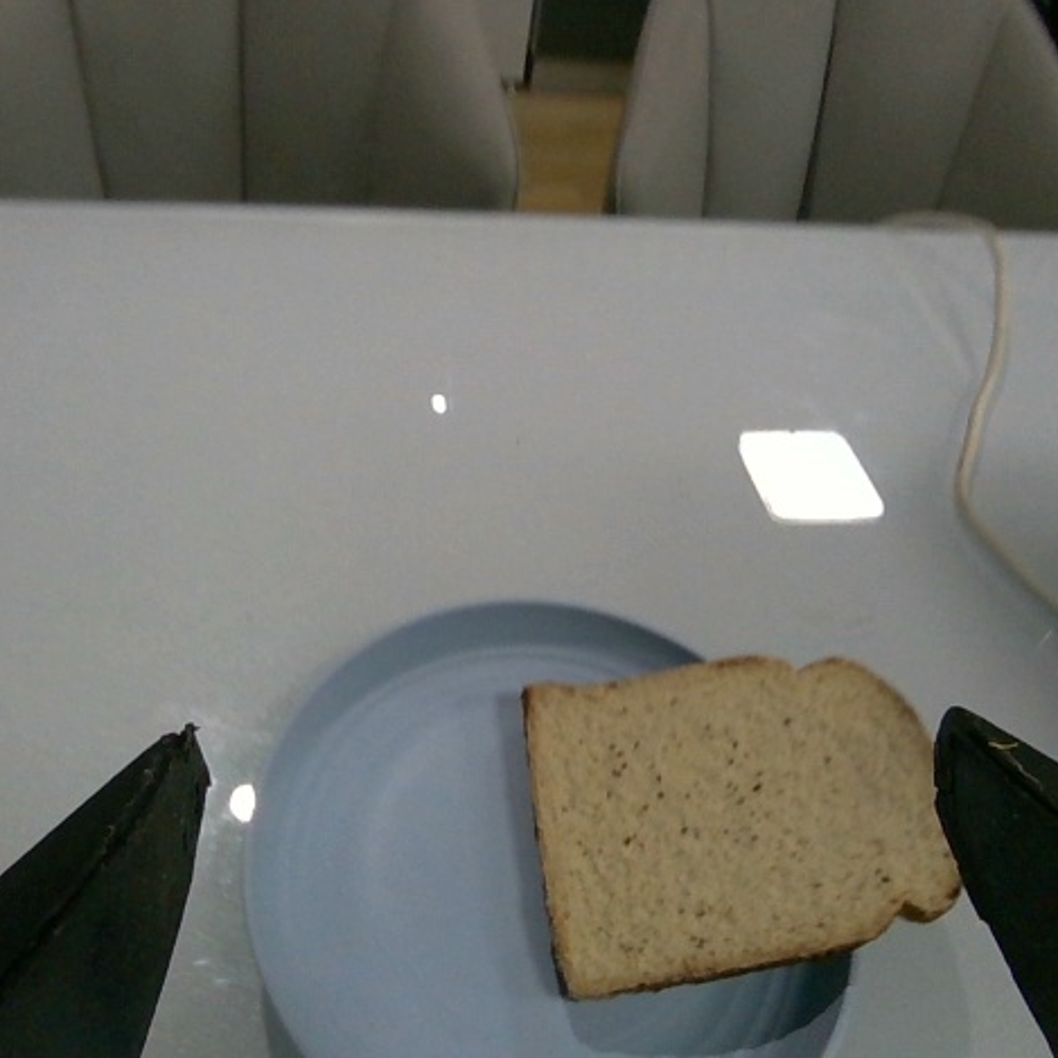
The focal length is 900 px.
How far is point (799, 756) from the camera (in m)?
0.301
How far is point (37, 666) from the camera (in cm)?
35.3
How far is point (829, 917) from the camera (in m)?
0.263
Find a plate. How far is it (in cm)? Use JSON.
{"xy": [395, 878], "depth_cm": 30.0}
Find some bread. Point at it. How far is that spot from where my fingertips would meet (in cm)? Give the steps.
Where the fingertips would meet: at (541, 718), depth ~ 10.2 cm
Bread: at (736, 820), depth ~ 28.8 cm
Forward = object depth - fingertip depth = 28.8 - 10.2 = 18.6 cm
Right of the fingertips ~ 7.9 cm
Down from the fingertips ~ 7.2 cm
Distance = sqrt(forward**2 + right**2 + down**2) = sqrt(18.6**2 + 7.9**2 + 7.2**2) = 21.5 cm
